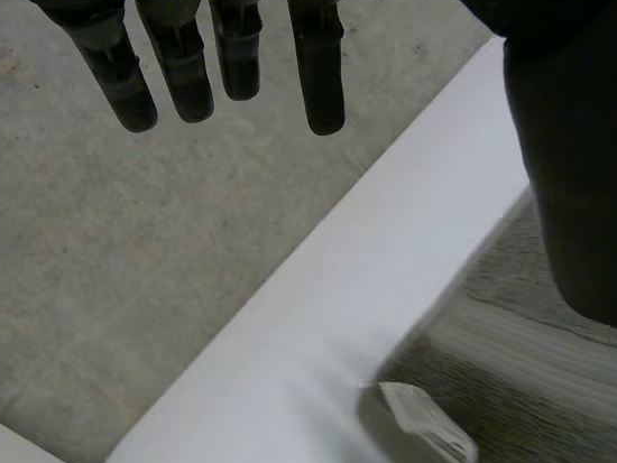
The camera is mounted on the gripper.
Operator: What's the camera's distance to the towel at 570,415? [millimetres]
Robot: 189 mm
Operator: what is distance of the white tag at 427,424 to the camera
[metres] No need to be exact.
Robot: 0.24 m
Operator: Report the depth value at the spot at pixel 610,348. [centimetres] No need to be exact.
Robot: 20 cm
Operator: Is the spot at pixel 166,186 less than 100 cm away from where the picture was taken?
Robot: Yep
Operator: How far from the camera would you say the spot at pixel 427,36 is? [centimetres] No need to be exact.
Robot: 71 cm
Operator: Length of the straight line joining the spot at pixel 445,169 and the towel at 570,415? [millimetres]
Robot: 327 mm
